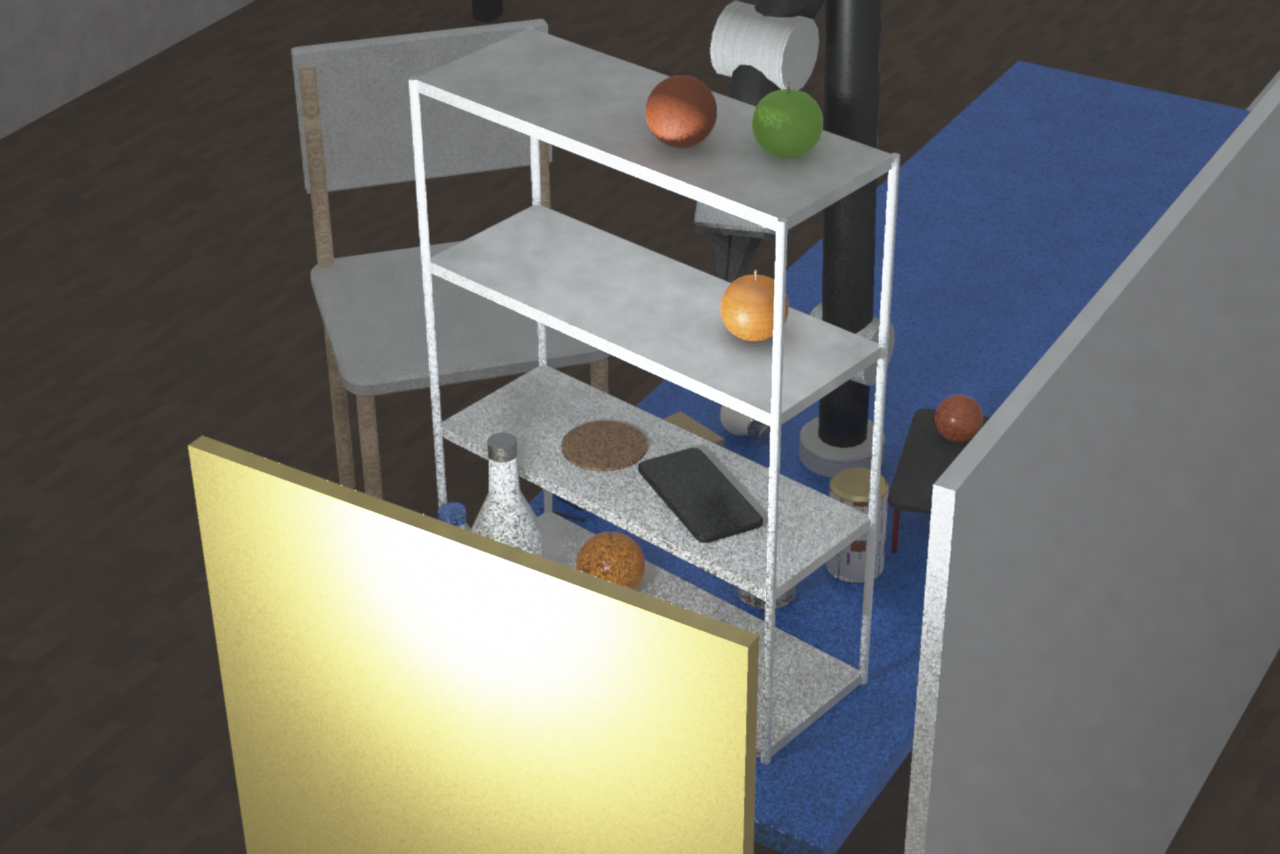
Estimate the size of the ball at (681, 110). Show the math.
True size ≈ 6.5 cm
Edges: (681, 75), (681, 147)
Size in the image = 147 - 75 = 72 px
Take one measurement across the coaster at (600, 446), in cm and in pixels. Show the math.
True size ≈ 9.3 cm
Edges: (561, 446), (647, 446)
Size in the image = 647 - 561 = 86 px
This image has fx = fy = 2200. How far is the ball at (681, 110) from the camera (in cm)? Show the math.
Distance from the camera = focal length * true size / size in the image = 2200 * 6.5 / 72 = 198.6 cm
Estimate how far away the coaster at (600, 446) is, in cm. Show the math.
Distance from the camera = focal length * true size / size in the image = 2200 * 9.3 / 86 = 237.9 cm
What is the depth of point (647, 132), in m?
2.076
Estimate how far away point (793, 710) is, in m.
2.315
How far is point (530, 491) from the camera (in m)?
3.970
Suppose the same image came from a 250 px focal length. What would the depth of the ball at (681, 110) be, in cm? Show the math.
Distance from the camera = focal length * true size / size in the image = 250 * 6.5 / 72 = 22.6 cm
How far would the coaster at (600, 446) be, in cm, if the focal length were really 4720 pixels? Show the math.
Distance from the camera = focal length * true size / size in the image = 4720 * 9.3 / 86 = 510.4 cm
